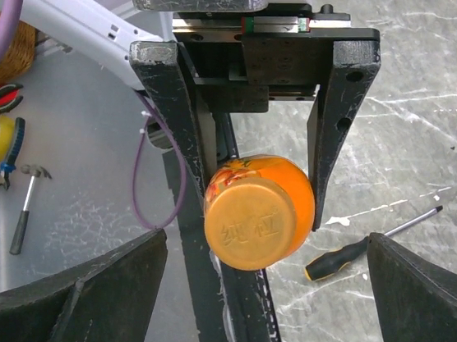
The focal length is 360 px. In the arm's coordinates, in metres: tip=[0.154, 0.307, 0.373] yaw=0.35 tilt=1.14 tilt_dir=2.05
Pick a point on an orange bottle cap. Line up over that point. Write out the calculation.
Orange bottle cap: at (251, 213)
Where the gripper would land: (266, 240)
Gap right in the picture ≈ -0.006 m
Gap up in the picture ≈ 0.011 m
Picture right, in the arm's axes = (cos(yaw), sin(yaw)) = (cos(0.35), sin(0.35)) = (0.939, 0.343)
Picture up, in the arm's axes = (-sin(yaw), cos(yaw)) = (-0.343, 0.939)
Move = gap right * picture right + gap up * picture up = -0.006 * (0.939, 0.343) + 0.011 * (-0.343, 0.939) = (-0.009, 0.008) m
New position = tip + move = (0.154, 0.307) + (-0.009, 0.008) = (0.145, 0.315) m
Distance to move = sqrt((-0.009)^2 + 0.008^2) = 0.012 m
Lined up to begin with (within 0.02 m)? 0.012 < 0.02, so yes
